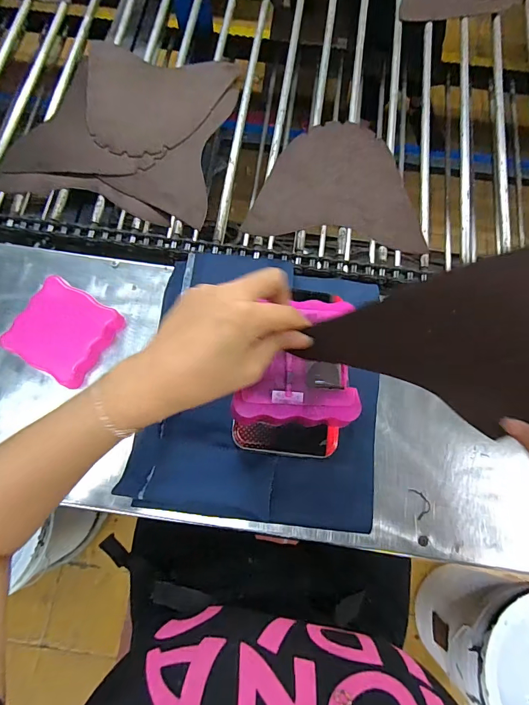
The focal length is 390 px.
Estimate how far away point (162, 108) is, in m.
0.597
